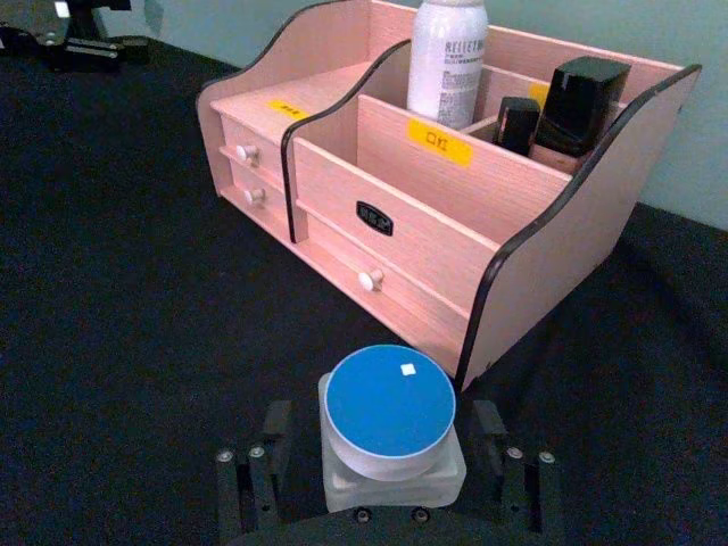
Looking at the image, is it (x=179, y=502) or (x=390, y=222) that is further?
(x=390, y=222)

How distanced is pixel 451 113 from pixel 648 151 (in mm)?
121

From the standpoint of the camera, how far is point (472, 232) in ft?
0.690

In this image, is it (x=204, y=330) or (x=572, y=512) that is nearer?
(x=572, y=512)

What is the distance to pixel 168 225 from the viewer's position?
14.57 inches

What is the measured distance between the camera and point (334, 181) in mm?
273

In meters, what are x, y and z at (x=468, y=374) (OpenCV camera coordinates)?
(0.057, 0.054, 0.240)

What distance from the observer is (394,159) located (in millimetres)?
308

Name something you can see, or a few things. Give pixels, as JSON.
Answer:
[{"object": "watermelon frost", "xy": [389, 411]}]

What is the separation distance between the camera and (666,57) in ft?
1.121

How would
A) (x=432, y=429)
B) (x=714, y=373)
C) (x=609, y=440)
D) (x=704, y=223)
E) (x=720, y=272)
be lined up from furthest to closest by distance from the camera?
1. (x=704, y=223)
2. (x=720, y=272)
3. (x=714, y=373)
4. (x=609, y=440)
5. (x=432, y=429)

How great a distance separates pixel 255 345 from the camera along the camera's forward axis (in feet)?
0.904

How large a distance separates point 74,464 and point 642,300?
1.148ft

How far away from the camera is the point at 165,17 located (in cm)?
75.9

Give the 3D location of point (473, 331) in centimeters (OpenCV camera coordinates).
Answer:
(5.3, 2.8, 21.3)

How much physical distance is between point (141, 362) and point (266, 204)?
15.7 cm

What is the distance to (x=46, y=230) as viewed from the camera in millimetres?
362

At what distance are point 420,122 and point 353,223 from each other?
7.5cm
